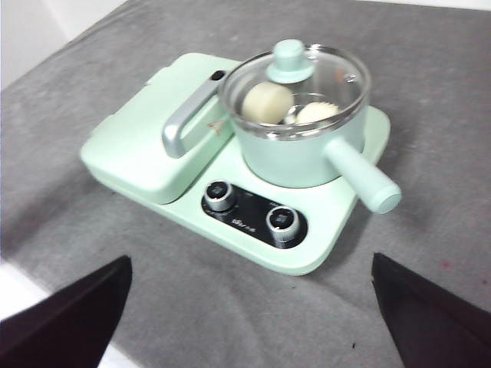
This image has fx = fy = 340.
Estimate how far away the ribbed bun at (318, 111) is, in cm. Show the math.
Physical size ≈ 4.5 cm
Edges: (297, 116), (337, 107)
Apparent size = √((337 − 297)² + (116 − 107)²) = 41 px
Depth = focal length × physical size / apparent size = 340 × 4.5 / 41 = 37.3 cm
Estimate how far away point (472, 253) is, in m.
0.37
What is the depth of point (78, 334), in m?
0.09
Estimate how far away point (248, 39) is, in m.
0.73
